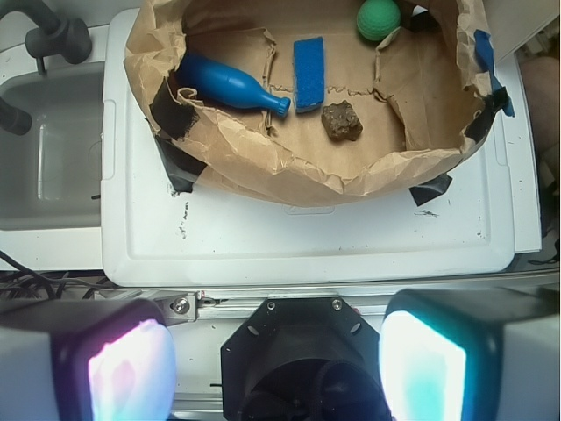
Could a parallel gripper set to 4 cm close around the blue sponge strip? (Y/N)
Y.
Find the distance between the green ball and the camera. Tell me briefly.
In camera coordinates, the green ball has a depth of 25.5 cm.
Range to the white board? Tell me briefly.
The white board lies at roughly 27.2 cm from the camera.
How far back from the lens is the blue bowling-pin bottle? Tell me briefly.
Along the camera's viewing axis, the blue bowling-pin bottle is 25.9 cm out.
